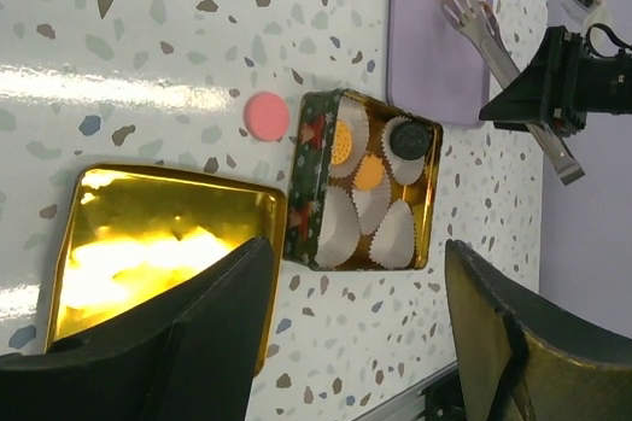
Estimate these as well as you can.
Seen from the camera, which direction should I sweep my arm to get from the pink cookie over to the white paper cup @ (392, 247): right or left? right
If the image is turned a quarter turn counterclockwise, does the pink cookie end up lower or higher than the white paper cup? lower
